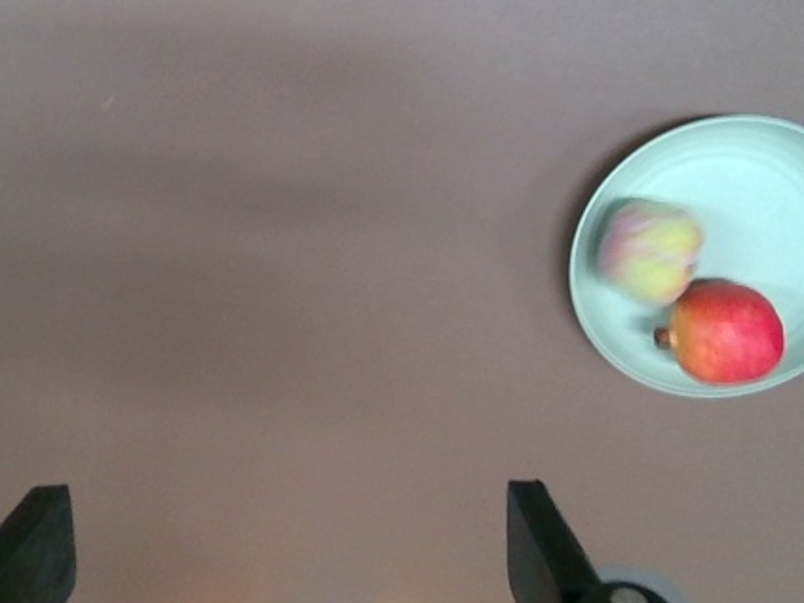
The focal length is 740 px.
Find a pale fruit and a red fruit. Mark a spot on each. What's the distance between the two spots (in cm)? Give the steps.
Pale fruit: at (652, 238), depth: about 52.7 cm
Red fruit: at (725, 330), depth: about 51.8 cm
Difference in the image plane: about 8.1 cm
Depth difference = 52.7 - 51.8 = 0.9 cm
Distance = sqrt(difference in the image plane^2 + depth difference^2) = sqrt(8.1^2 + 0.9^2) = 8.1 cm
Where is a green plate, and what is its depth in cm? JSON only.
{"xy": [784, 206], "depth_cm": 56.5}
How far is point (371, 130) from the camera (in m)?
0.586
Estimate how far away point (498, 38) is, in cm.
55.4
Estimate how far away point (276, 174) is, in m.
0.605
